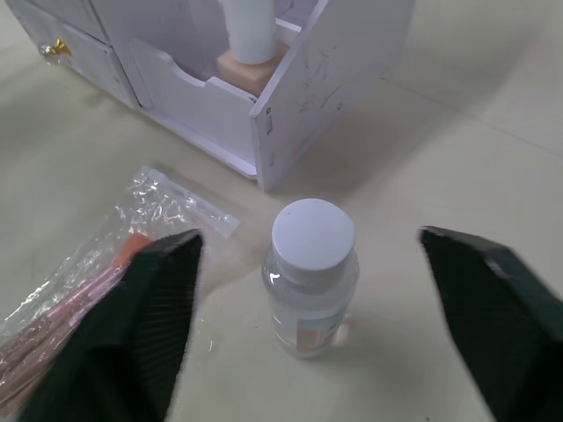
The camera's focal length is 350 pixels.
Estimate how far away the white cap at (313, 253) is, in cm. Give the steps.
True span ≈ 2.5 cm
Edge pixels: (313, 199), (313, 284)
Span in pixels = 284 - 199 = 85 px
Distance = focal length × true span / span in pixels = 350 × 2.5 / 85 = 10.3 cm
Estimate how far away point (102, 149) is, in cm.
24.8
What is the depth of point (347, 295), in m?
0.11
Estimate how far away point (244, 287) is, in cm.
18.9
